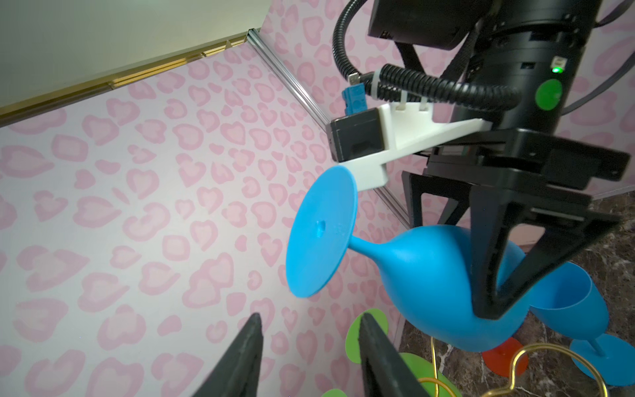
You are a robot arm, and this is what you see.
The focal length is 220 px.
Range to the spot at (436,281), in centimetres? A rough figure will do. 14 centimetres
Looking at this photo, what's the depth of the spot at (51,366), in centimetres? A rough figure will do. 33 centimetres
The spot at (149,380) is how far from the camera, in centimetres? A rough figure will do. 37 centimetres
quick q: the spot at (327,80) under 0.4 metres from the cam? nope
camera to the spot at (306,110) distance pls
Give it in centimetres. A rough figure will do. 81 centimetres
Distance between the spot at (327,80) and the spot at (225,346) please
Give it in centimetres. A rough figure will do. 75 centimetres
